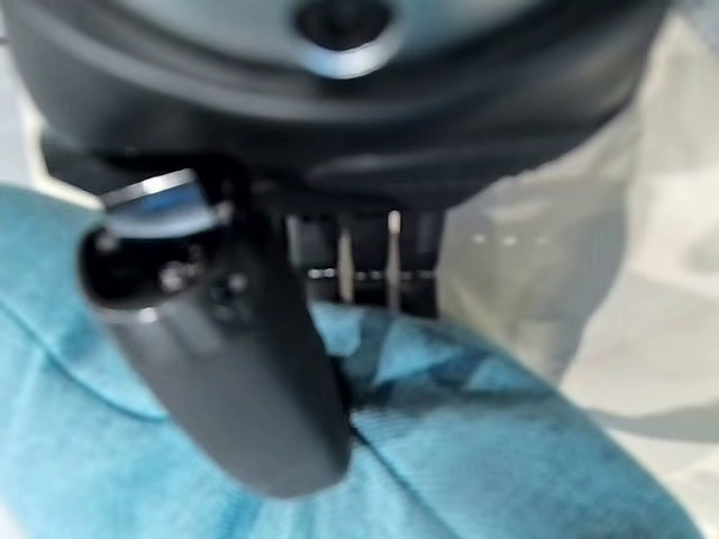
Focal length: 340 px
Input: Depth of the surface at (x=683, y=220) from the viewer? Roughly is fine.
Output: 161 mm.
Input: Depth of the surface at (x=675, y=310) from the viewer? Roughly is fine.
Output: 180 mm.
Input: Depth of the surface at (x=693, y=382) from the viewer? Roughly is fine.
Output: 190 mm.
